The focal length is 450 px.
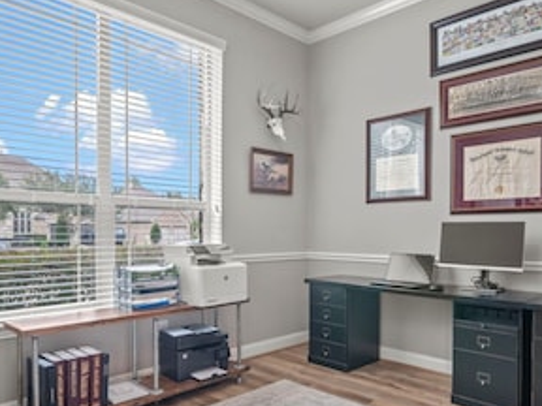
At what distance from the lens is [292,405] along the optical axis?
112 inches

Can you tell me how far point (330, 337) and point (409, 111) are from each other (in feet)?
6.46

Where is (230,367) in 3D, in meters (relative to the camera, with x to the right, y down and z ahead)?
(-0.30, 1.23, 3.32)

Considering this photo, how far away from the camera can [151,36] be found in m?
3.42

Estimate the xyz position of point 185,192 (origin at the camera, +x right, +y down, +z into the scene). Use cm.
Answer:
(-67, -7, 358)

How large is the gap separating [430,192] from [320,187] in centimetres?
111

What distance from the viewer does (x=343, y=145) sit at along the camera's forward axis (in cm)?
427

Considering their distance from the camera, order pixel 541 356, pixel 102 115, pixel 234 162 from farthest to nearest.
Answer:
pixel 234 162
pixel 102 115
pixel 541 356

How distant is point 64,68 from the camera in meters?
2.92

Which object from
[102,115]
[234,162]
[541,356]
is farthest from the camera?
[234,162]

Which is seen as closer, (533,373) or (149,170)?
(533,373)

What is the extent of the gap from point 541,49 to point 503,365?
2103mm

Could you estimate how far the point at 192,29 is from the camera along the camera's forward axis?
3.59 m

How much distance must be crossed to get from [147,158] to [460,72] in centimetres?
243

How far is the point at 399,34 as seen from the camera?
3.88 meters

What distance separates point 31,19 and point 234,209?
194cm

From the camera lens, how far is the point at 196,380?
305 cm

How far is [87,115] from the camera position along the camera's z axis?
3.01 metres

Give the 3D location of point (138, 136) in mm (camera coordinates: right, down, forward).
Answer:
(-953, -471, 3290)

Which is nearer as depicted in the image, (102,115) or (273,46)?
(102,115)

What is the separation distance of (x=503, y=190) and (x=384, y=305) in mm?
1367

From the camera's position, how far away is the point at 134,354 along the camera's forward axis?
3.11m

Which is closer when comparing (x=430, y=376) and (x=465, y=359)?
(x=465, y=359)
